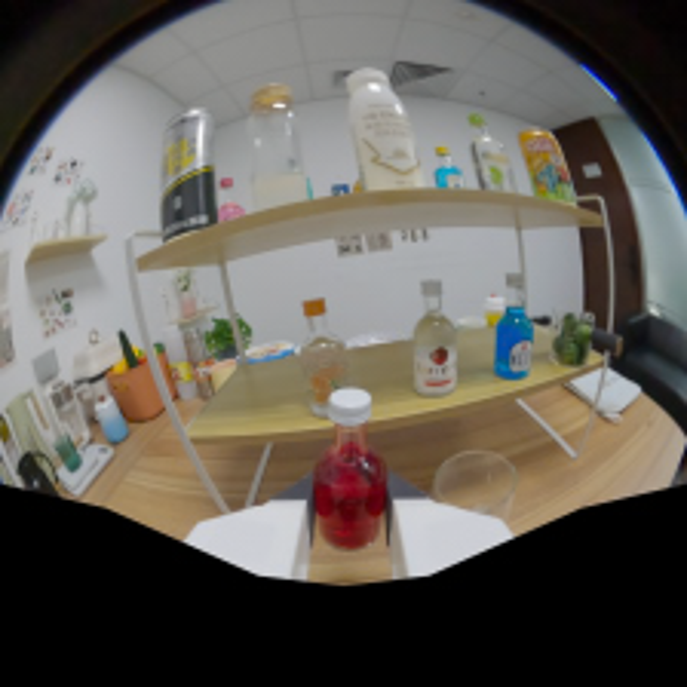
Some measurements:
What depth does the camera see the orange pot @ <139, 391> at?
Depth: 53.4 centimeters.

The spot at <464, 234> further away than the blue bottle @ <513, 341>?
yes

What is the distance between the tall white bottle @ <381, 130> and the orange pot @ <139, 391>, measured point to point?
My estimate is 73.0 centimeters.

